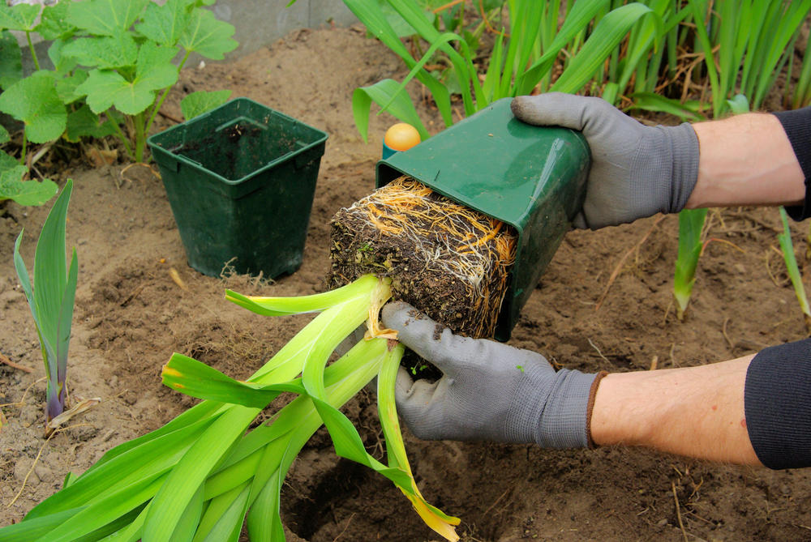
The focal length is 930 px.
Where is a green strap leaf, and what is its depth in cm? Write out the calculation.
Position in the image: (123, 469)
Opposite edges: (26, 519), (211, 422)
Size in the image = sqrt((211 - 26)^2 + (519 - 422)^2) = 209 px
Real size: about 14.4 cm
Distance = focal length * real size / size in the image = 930 * 14.4 / 209 = 64.1 cm
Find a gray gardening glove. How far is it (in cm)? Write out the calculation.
Position in the image: (487, 390)
Opposite edges: (384, 323), (586, 424)
Size in the image = sqrt((586 - 384)^2 + (424 - 323)^2) = 226 px
Real size: about 18.4 cm
Distance = focal length * real size / size in the image = 930 * 18.4 / 226 = 75.7 cm
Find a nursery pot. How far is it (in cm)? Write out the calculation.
Position in the image: (506, 185)
Opposite edges: (452, 125), (558, 245)
Size in the image = sqrt((558 - 452)^2 + (245 - 125)^2) = 160 px
Real size: about 14.0 cm
Distance = focal length * real size / size in the image = 930 * 14.0 / 160 = 81.4 cm
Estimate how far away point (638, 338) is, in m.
1.026
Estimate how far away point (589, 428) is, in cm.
74.1
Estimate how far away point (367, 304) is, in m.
0.771
